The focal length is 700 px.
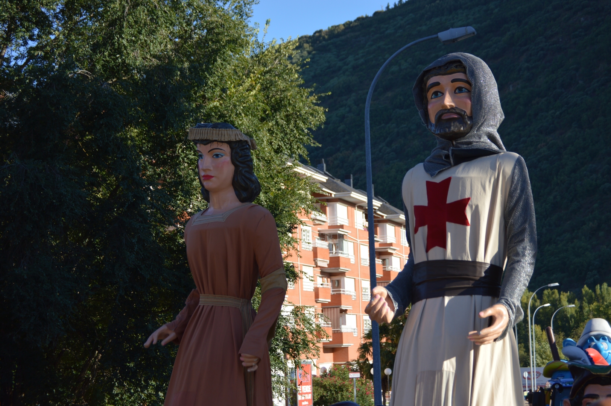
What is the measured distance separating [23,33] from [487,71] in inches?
477

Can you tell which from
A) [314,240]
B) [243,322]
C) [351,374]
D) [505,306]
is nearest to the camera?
[505,306]

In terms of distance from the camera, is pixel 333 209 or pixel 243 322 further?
pixel 333 209

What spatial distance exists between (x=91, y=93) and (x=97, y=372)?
19.9 ft

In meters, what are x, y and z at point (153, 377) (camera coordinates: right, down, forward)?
(-2.86, 3.29, 13.17)

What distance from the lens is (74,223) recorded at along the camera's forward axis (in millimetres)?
12531

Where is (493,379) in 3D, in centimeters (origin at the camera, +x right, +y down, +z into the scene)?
(82, 77, 305)

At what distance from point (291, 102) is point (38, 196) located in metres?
10.1

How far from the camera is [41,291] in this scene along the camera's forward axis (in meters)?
10.9

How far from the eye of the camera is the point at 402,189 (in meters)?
3.68

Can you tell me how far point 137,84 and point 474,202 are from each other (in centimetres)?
1161

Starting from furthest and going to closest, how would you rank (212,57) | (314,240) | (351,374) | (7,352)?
1. (314,240)
2. (351,374)
3. (212,57)
4. (7,352)

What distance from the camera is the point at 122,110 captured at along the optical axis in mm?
12664

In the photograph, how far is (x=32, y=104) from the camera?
11836mm

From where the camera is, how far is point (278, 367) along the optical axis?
16781mm

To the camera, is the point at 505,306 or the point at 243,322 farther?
the point at 243,322

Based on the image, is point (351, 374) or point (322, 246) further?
point (322, 246)

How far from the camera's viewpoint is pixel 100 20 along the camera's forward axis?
14.2 m

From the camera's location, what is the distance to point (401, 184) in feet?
12.4

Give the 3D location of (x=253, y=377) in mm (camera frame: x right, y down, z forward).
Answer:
(-332, 1105, 4434)

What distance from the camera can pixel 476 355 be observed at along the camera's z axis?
3078mm

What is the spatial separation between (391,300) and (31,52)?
12237 mm

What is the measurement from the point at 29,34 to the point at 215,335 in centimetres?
1147
